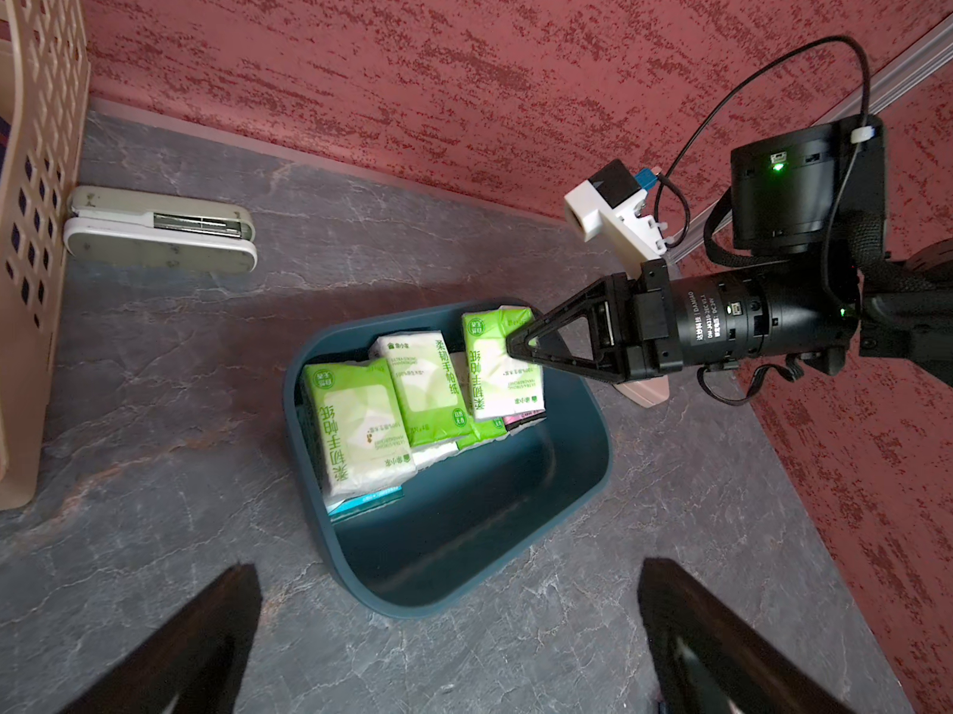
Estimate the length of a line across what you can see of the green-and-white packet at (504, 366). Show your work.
True span ≈ 7.7 cm
Edges: (497, 308), (510, 415)
Span in pixels = √((510 − 497)² + (415 − 308)²) = 108 px
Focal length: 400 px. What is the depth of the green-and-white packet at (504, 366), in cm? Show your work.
Depth = focal length × true span / span in pixels = 400 × 7.7 / 108 = 28.5 cm
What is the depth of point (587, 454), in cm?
34.6
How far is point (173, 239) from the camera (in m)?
0.263
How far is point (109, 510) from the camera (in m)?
0.211
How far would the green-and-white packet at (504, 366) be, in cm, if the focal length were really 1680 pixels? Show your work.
Depth = focal length × true span / span in pixels = 1680 × 7.7 / 108 = 119.8 cm
